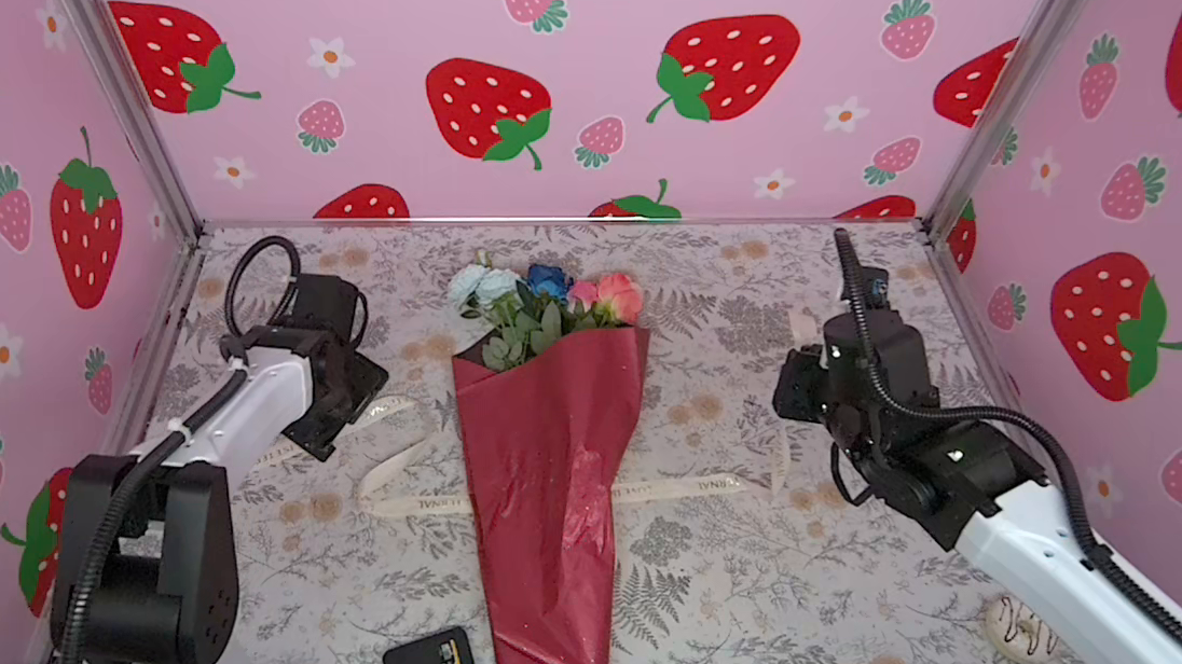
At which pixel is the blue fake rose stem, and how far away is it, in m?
(550, 280), 1.080 m
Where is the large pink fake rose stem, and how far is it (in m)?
(620, 299), 1.094 m
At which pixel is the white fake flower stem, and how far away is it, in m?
(480, 285), 1.089 m
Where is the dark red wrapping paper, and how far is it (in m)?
(551, 434), 0.928 m
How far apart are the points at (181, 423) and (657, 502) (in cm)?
60.1
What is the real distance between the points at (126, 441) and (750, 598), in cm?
80.7
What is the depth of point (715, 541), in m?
0.92
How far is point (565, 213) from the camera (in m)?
1.27
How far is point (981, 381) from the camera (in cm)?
106.7
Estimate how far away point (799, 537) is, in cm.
92.1
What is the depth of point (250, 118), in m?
1.12
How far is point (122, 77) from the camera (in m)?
1.04
